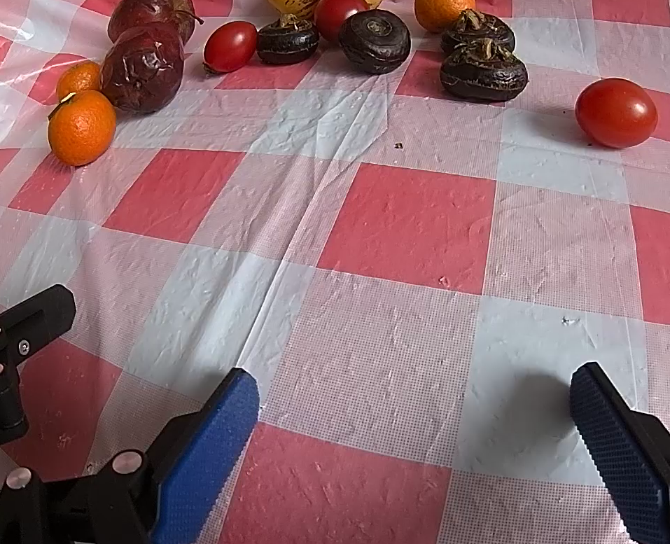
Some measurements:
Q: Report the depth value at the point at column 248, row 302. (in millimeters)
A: 145 millimeters
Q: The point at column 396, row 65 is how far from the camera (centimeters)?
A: 21.4 centimeters
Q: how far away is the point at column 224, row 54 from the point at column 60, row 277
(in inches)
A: 6.2 inches
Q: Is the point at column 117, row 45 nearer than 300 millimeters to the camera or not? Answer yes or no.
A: yes
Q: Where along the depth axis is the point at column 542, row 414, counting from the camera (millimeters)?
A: 106 millimeters
